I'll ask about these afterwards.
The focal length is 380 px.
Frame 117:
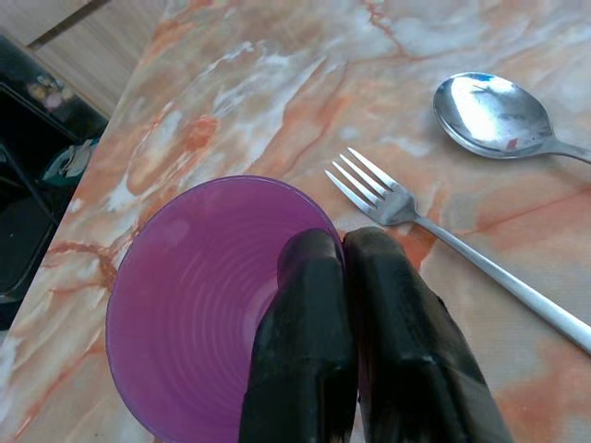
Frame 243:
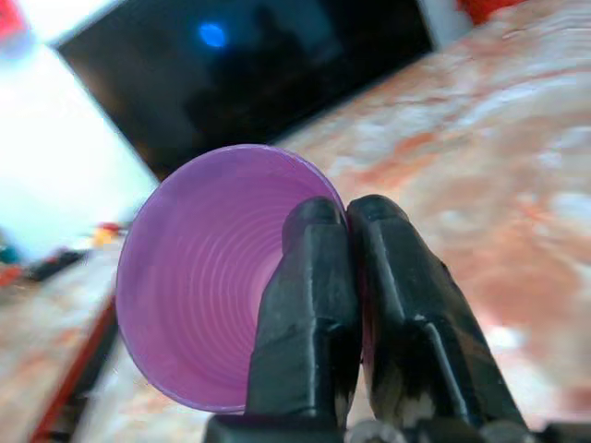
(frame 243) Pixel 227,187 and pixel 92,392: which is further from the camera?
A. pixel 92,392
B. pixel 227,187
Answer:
A
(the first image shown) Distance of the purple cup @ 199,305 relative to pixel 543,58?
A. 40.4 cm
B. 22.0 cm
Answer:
B
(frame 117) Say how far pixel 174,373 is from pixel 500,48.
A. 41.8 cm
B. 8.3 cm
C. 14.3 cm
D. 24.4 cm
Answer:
D
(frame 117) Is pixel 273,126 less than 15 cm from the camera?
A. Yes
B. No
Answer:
B
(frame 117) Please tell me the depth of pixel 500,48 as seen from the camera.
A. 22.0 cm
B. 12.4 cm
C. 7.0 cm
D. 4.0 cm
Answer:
A
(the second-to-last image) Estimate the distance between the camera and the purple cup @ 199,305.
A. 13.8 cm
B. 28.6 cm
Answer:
A
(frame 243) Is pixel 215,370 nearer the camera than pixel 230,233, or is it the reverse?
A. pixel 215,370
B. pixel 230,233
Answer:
A
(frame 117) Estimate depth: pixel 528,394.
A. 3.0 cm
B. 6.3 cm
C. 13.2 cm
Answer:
C
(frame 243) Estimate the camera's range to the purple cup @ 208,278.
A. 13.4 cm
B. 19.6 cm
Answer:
A
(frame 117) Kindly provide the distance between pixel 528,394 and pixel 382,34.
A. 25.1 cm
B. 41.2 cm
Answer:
A
